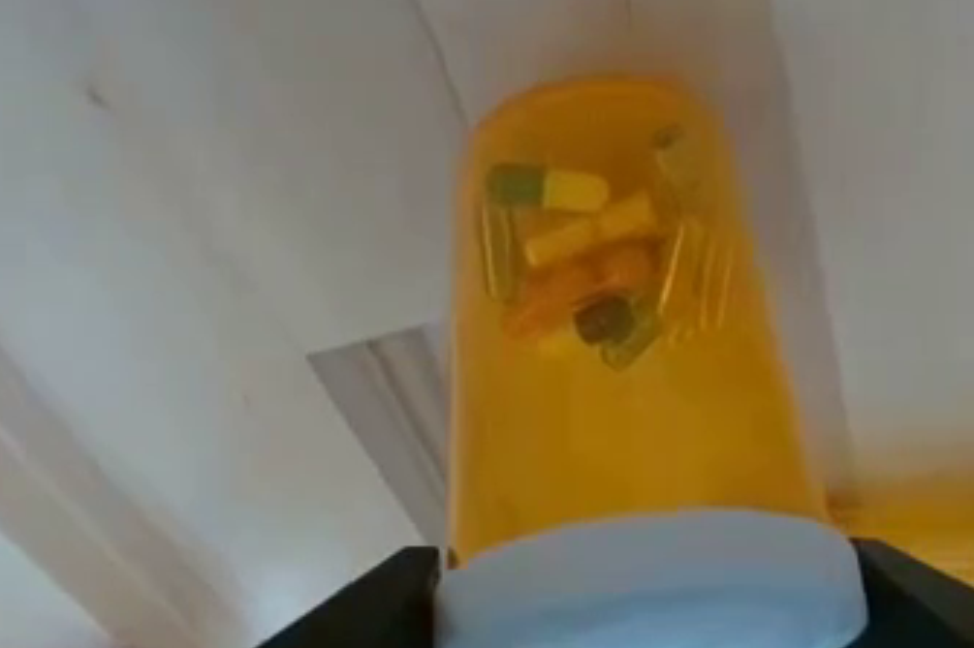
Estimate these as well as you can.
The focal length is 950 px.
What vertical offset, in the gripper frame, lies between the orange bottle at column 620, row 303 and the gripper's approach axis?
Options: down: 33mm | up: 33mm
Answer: up: 33mm
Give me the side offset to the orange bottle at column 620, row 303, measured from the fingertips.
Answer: Left: 3mm.
